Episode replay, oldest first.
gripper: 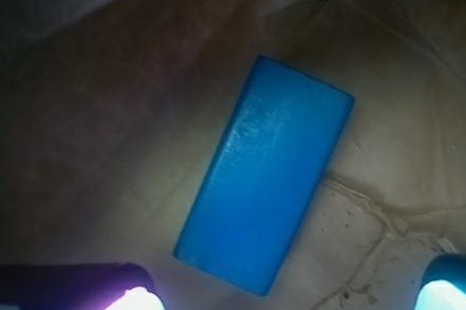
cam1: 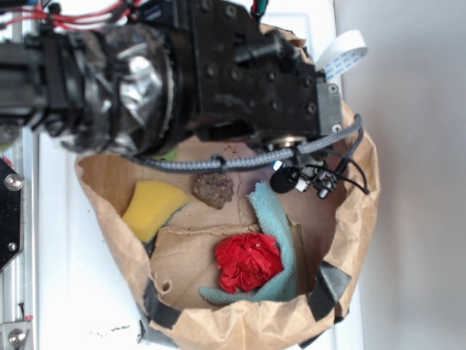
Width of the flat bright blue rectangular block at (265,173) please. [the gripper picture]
2.9 cm
